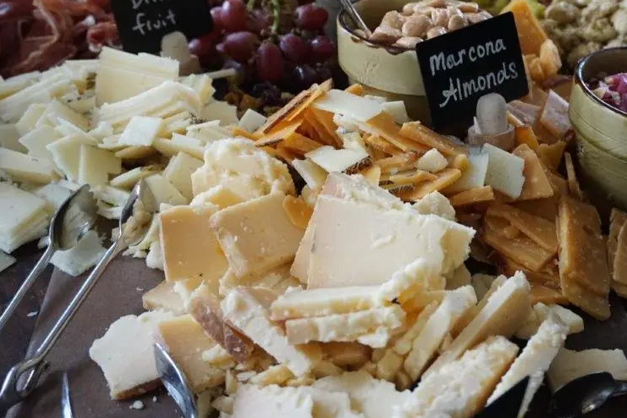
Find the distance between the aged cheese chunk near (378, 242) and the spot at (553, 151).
16.5 cm
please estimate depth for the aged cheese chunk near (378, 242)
46.4 cm
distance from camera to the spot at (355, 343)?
44.5 cm
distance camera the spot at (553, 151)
57.5 cm
